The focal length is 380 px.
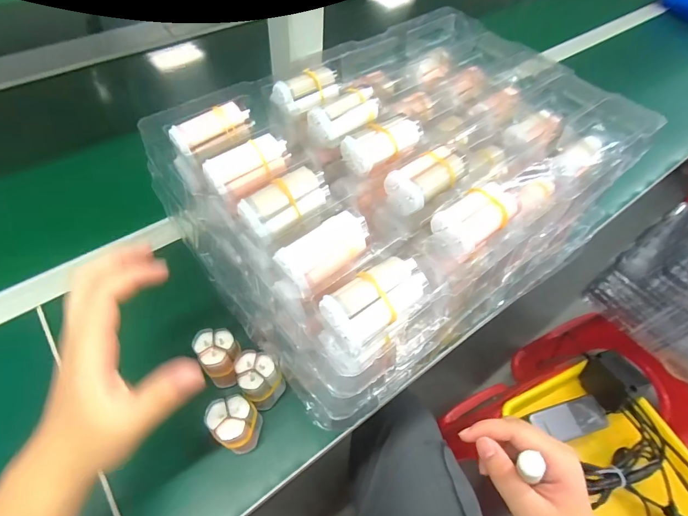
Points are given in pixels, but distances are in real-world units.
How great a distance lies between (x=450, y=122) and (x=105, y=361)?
1.191 feet

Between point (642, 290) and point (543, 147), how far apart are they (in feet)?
1.620

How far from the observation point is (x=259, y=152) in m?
0.306

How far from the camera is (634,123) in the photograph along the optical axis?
37.9 cm

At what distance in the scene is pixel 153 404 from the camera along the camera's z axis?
0.727 ft

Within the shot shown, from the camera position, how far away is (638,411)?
58.9 cm

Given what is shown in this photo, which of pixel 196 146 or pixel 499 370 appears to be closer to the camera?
pixel 196 146

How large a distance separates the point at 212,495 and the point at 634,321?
2.553ft

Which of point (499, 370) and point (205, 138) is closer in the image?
point (205, 138)

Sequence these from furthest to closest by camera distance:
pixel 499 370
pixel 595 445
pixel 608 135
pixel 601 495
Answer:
pixel 499 370
pixel 595 445
pixel 601 495
pixel 608 135

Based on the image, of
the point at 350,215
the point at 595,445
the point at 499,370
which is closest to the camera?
the point at 350,215

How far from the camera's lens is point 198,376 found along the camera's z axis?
22.5 centimetres

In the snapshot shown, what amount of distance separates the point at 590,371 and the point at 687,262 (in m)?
0.227

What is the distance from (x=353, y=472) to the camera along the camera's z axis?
0.636 metres

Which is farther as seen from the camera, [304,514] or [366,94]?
[304,514]

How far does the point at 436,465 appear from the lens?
1.809ft

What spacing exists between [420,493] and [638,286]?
0.524 metres

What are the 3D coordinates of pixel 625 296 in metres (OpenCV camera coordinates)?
(0.528, 0.072, 0.709)

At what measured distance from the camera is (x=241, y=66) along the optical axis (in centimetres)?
80.8

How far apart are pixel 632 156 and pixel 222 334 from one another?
0.426 m

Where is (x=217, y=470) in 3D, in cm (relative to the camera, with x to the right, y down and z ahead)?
(-11.2, 18.8, 33.0)

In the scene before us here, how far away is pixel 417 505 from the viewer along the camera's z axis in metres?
0.514

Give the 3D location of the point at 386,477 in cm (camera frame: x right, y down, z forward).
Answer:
(6.3, 32.2, 54.9)
